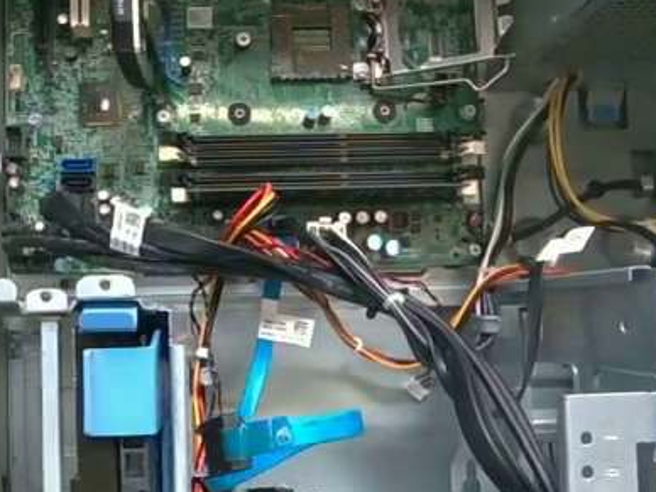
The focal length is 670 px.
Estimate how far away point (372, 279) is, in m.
0.28
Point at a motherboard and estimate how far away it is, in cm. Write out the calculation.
Pixel: (220, 34)
Edges: (7, 66), (480, 73)
Span in pixels = √((480 - 7)² + (73 - 66)²) = 473 px
Actual span ≈ 23.8 cm
Depth = focal length × actual span / span in pixels = 670 × 23.8 / 473 = 33.7 cm
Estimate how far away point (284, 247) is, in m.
0.29
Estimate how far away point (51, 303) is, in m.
0.20
